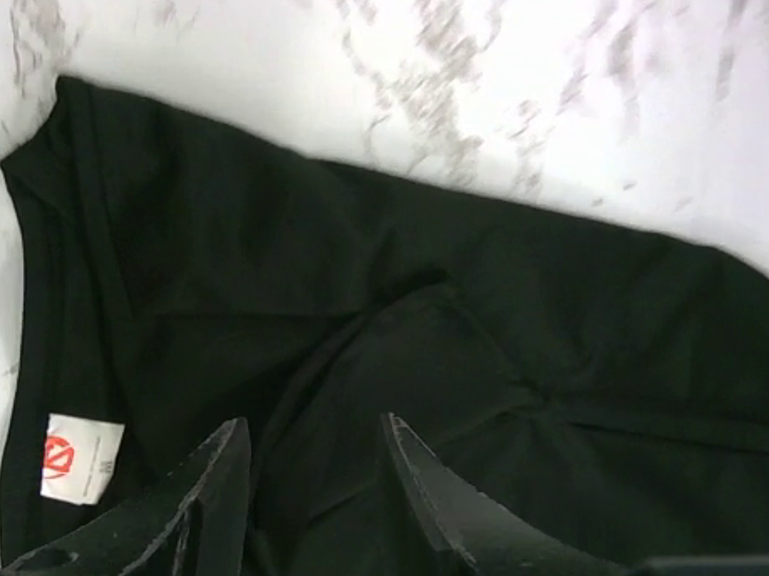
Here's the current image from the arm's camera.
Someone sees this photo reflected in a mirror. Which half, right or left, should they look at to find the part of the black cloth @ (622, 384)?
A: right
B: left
B: left
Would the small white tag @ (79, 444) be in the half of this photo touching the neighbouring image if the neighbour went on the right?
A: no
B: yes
A: no
